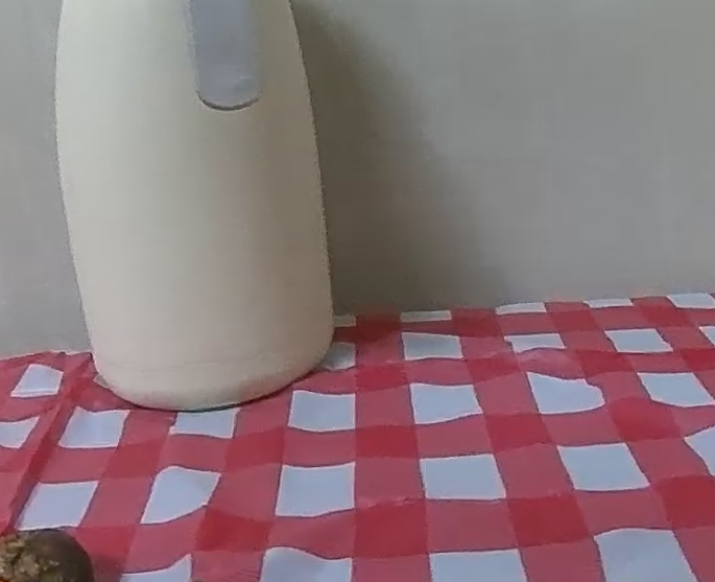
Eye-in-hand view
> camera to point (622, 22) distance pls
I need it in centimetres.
43.8
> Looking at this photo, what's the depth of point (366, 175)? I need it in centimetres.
46.6
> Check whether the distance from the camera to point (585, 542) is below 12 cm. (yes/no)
No
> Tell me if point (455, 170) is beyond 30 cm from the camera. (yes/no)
Yes
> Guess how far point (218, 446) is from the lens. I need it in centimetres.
32.6
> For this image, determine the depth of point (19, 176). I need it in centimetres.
46.4
